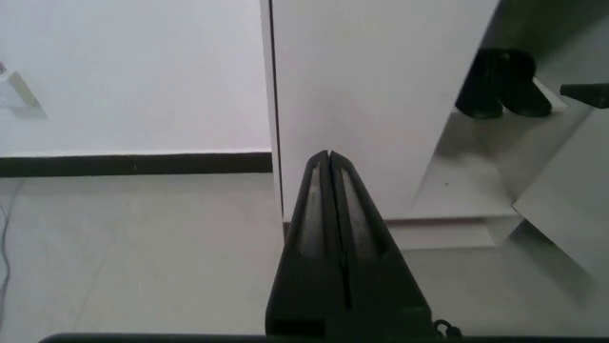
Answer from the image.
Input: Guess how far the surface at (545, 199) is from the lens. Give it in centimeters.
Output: 49.7 centimetres.
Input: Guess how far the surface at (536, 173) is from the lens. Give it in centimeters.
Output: 51.9 centimetres.
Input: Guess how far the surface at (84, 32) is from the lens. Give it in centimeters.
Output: 52.5 centimetres.
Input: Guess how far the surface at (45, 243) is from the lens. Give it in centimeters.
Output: 63.1 centimetres.
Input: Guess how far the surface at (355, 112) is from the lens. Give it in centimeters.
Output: 37.7 centimetres.
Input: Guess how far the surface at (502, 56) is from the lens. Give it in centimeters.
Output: 49.1 centimetres.
